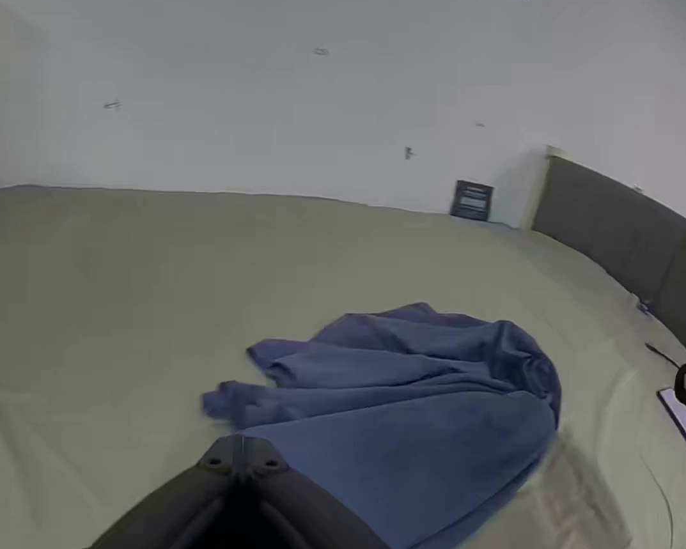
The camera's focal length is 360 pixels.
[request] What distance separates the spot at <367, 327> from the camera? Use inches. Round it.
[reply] 20
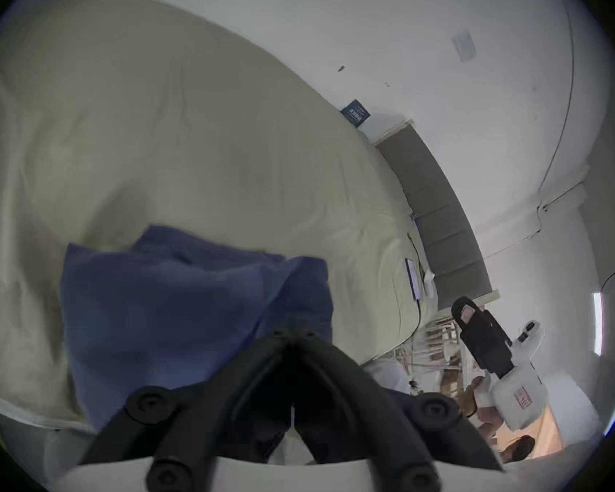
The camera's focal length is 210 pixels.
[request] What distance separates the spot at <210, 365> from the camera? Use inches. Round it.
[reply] 5
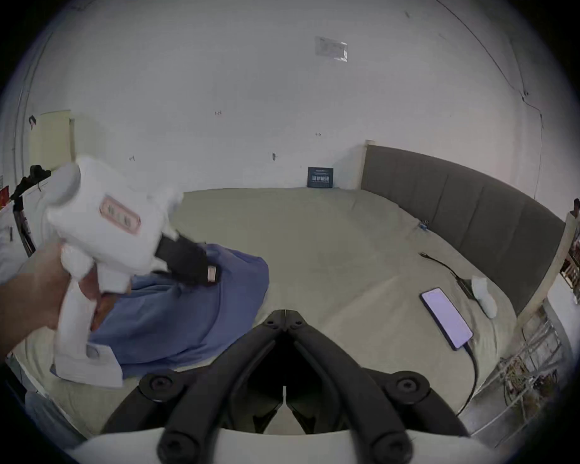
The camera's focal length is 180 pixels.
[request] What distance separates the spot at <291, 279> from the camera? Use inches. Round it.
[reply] 15
